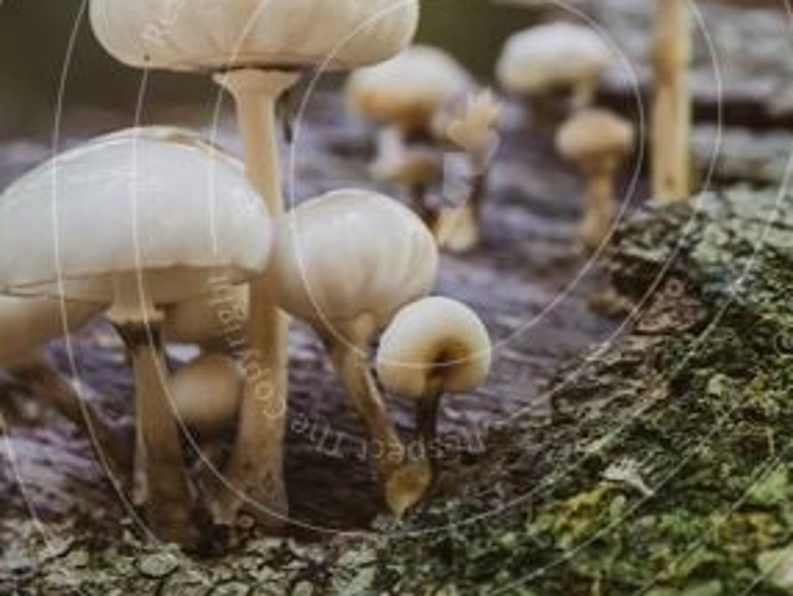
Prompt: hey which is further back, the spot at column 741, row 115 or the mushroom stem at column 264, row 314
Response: The spot at column 741, row 115.

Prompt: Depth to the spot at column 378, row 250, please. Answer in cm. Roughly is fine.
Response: 19 cm.

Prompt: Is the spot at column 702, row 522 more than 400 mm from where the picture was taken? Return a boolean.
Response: False

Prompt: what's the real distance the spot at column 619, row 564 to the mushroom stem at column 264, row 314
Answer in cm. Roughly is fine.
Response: 5 cm.

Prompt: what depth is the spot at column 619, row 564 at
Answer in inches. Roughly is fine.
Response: 7 in.

